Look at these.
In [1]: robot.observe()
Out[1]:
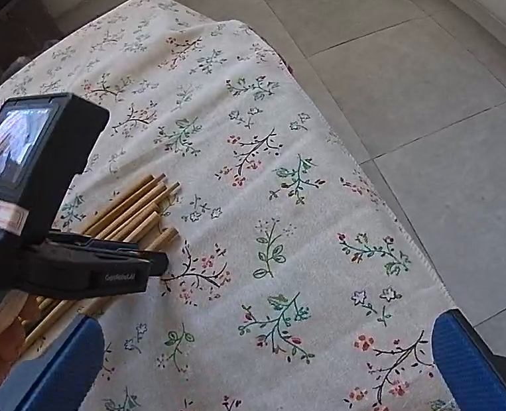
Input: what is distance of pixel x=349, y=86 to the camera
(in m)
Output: 0.716 metres.
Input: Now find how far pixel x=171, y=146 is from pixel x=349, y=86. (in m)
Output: 0.456 metres.
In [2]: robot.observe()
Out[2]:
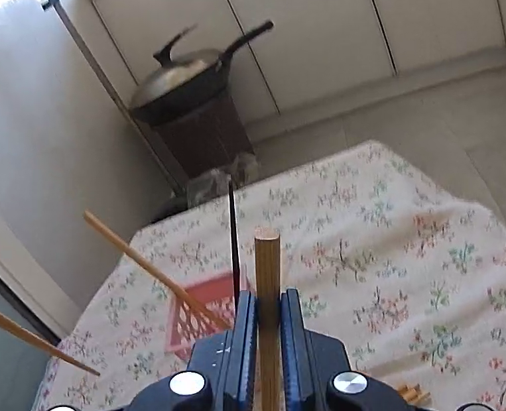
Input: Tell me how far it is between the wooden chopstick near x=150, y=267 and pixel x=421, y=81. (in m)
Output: 1.166 metres.
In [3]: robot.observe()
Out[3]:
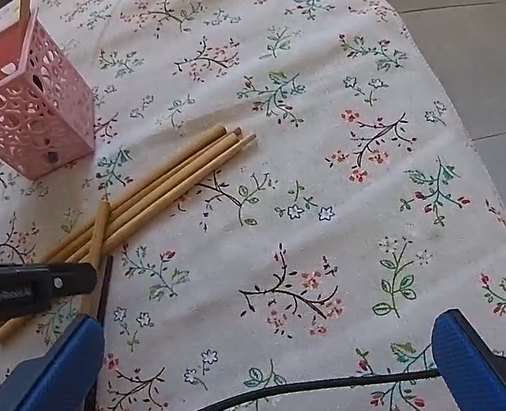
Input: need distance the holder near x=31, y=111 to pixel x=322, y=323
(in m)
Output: 0.230 metres.
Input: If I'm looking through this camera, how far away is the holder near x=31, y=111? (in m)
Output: 0.245 metres.
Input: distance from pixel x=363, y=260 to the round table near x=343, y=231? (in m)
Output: 0.021 metres.
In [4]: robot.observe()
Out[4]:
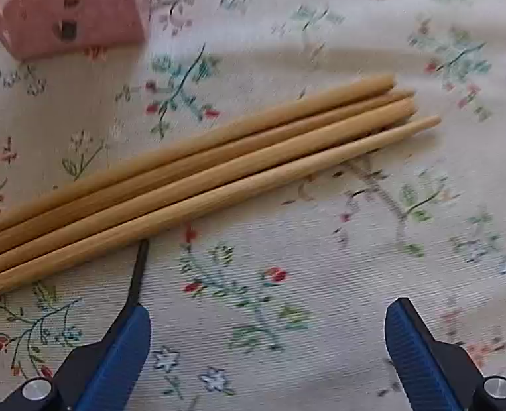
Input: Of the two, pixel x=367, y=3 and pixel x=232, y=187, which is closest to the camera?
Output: Pixel x=232, y=187.
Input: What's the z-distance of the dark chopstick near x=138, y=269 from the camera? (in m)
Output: 0.141 metres.
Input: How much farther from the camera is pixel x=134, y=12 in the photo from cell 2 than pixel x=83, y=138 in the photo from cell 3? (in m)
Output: 0.863 metres.
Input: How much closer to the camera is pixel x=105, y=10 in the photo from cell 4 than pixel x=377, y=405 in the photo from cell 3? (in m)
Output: 0.042 metres.
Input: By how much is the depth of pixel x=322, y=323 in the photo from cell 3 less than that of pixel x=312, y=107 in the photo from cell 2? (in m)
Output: 1.110 metres.
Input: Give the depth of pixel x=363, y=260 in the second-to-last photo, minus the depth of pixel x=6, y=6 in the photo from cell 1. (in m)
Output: -0.620 metres.
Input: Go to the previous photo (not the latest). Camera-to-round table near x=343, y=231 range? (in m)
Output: 0.231 metres.
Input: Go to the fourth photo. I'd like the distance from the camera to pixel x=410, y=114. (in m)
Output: 0.159 metres.
